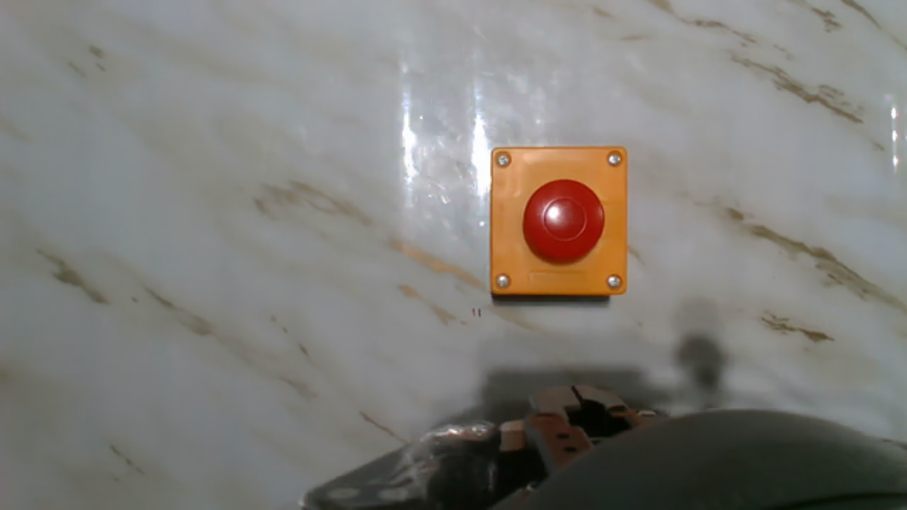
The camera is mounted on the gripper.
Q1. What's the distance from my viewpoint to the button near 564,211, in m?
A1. About 0.321 meters.

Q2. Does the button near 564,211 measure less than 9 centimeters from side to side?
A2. Yes

